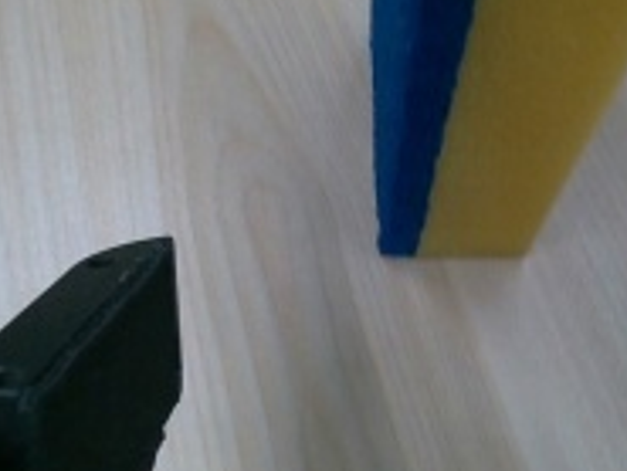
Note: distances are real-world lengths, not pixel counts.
Straight-line distance, the spot at pixel (347,343) to the spot at pixel (279,296): 0.7 inches.
Straight-line distance, the spot at pixel (489,59) to the spot at pixel (452,164): 1.2 inches.
Straight-line distance, the spot at pixel (350,96) to the spot at pixel (144,337): 4.4 inches.
